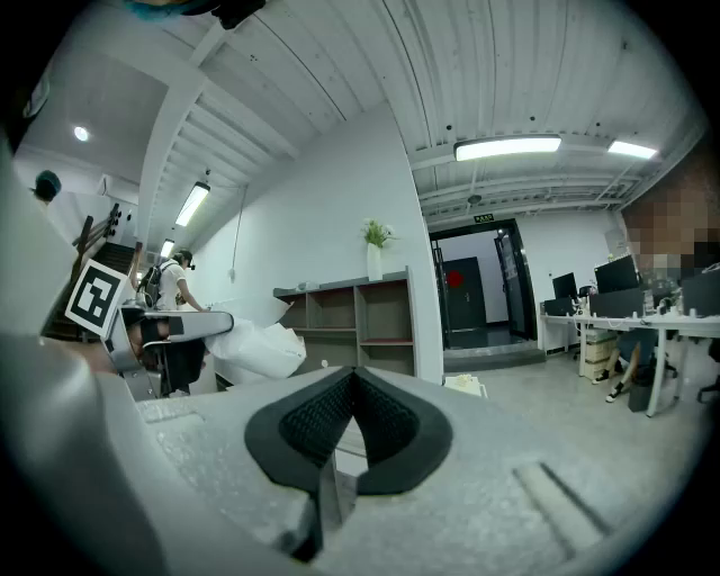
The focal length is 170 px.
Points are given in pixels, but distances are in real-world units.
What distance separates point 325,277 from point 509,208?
3.421 m

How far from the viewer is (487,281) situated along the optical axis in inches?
130.80

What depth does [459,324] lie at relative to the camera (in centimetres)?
353.9

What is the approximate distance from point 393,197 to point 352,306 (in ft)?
2.161

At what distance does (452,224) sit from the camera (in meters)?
2.984

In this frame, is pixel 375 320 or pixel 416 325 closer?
pixel 416 325

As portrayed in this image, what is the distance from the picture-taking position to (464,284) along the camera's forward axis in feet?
11.802

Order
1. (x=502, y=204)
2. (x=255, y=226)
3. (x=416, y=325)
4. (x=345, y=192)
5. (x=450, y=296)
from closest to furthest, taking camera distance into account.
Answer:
(x=416, y=325)
(x=345, y=192)
(x=255, y=226)
(x=502, y=204)
(x=450, y=296)

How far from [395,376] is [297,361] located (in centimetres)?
17.5

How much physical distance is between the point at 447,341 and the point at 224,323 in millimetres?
3662

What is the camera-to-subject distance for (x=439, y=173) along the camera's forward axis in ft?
6.206

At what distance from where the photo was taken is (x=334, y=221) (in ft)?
3.460

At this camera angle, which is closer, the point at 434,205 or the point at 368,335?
the point at 368,335

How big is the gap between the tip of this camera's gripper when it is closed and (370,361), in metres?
0.769

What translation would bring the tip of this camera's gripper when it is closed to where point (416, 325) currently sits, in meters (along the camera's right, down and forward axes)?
(0.252, 0.116, 0.597)

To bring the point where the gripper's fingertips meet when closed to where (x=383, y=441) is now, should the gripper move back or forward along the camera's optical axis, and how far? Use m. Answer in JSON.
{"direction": "back", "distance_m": 0.033}

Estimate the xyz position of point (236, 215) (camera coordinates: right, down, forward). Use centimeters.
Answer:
(-160.1, -92.7, 183.3)

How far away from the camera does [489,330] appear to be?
3173mm

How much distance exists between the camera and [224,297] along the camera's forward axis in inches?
66.12

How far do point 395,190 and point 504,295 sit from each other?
3819 millimetres

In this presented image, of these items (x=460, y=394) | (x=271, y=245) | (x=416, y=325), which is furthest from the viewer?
(x=271, y=245)

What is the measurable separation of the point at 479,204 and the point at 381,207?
2.816 m

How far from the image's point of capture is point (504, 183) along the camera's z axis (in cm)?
176.9

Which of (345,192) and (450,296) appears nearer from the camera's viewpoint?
(345,192)

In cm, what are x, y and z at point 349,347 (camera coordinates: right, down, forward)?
(-5.9, 32.9, 89.5)

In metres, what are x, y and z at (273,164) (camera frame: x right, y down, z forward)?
(-1.001, -1.419, 1.605)

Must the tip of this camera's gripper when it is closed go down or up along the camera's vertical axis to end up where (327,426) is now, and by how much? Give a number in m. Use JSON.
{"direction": "down", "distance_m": 0.025}
